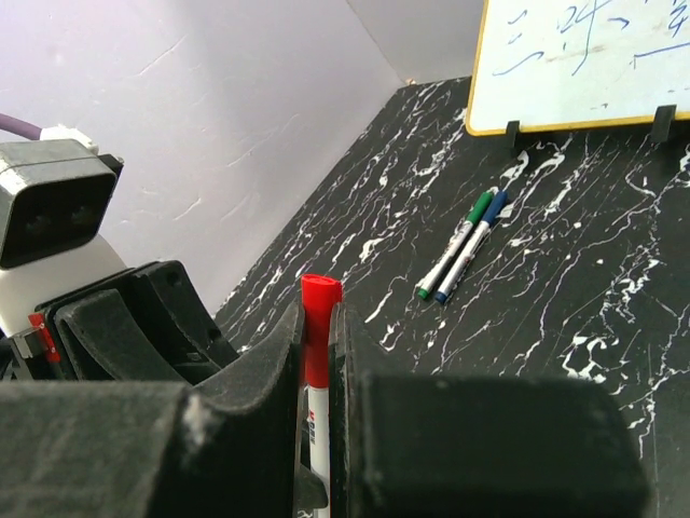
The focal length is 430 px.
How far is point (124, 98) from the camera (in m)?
0.634
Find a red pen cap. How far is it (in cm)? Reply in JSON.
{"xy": [321, 291], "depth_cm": 14.0}
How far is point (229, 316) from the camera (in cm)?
70.3
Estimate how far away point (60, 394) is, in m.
0.033
